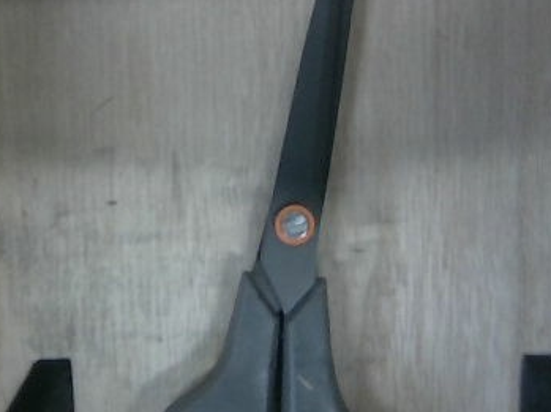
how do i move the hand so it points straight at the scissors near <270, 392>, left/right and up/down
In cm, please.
Left 0.3 cm, then down 2.1 cm
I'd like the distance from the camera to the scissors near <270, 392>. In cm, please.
About 19.5 cm
